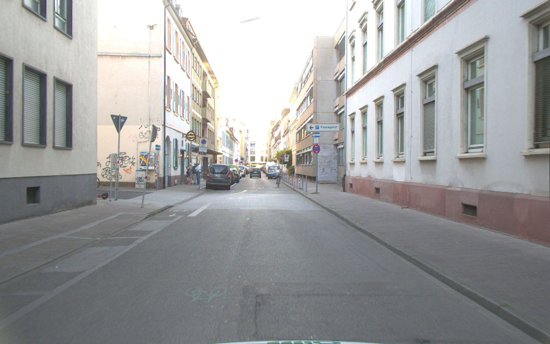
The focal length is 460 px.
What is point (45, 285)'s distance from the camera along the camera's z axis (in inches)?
248

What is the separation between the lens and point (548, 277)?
631cm

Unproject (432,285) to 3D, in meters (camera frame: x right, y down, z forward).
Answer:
(2.08, 1.50, 6.31)

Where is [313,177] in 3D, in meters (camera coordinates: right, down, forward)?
(3.64, 0.78, 48.95)

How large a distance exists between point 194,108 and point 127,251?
119 feet

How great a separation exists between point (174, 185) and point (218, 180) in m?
3.20

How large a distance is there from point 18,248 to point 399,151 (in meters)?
13.7

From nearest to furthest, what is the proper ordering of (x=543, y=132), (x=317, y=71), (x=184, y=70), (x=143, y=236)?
1. (x=543, y=132)
2. (x=143, y=236)
3. (x=184, y=70)
4. (x=317, y=71)

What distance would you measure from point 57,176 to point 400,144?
12.3m

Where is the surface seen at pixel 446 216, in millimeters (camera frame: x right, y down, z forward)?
(4733, 1277, 13106)

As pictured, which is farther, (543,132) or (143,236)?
(143,236)

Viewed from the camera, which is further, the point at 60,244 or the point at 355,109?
the point at 355,109

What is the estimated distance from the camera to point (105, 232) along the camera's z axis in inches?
452

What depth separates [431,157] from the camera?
1422 centimetres

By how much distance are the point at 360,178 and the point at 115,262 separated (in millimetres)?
18297

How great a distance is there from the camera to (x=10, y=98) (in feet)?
37.6

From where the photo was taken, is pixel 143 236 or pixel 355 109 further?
pixel 355 109

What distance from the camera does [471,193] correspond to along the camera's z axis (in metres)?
11.6

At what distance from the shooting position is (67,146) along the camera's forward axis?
1514cm

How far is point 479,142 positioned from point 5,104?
12131mm

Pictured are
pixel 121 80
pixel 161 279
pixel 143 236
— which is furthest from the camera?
pixel 121 80

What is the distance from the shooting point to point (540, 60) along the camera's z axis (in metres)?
9.08

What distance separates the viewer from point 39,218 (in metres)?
12.8
